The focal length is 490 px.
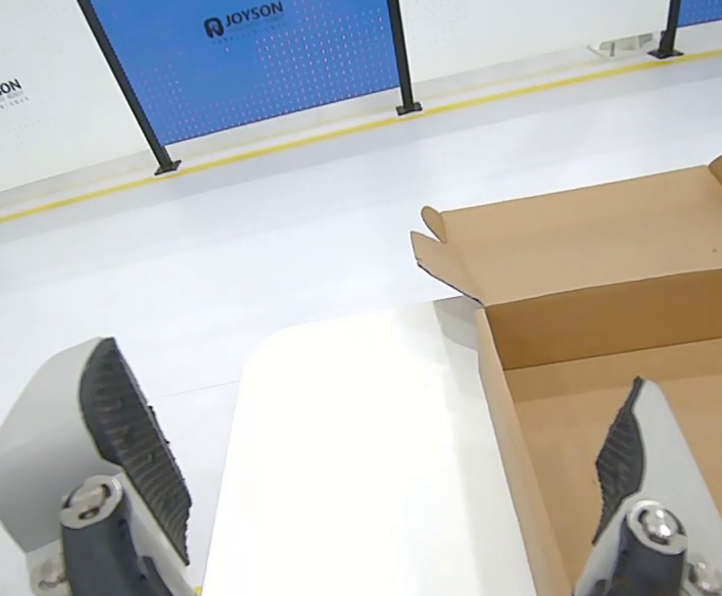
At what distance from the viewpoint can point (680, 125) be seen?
2044mm

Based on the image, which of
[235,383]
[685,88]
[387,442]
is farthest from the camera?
[685,88]

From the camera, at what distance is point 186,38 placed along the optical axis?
2534 millimetres

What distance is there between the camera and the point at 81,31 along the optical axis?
2.421 m

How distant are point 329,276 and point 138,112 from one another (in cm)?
168.2

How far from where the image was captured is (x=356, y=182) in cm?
225.6

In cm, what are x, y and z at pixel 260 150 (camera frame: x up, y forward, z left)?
(79.2, 274.7, 53.9)

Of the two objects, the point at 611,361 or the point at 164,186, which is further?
the point at 164,186

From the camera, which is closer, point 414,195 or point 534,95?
point 414,195

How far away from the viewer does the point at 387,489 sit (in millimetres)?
327

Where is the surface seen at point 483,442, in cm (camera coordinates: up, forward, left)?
(-10.4, 34.5, -8.9)

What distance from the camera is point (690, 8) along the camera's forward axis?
2556 millimetres

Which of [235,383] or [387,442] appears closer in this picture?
[387,442]

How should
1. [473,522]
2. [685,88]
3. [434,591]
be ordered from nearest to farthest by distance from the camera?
1. [434,591]
2. [473,522]
3. [685,88]

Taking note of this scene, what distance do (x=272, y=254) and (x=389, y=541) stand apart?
171.0 cm

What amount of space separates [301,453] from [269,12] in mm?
2657

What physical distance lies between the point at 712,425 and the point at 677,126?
218.0 cm

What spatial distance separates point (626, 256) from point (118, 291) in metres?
1.956

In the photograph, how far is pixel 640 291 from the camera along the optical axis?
0.357 metres

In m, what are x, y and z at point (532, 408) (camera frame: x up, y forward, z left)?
(-0.081, 0.352, -0.127)

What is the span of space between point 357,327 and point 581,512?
252 mm

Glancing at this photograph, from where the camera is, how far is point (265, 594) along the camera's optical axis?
0.284 metres

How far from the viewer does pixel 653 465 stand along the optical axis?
0.086 meters
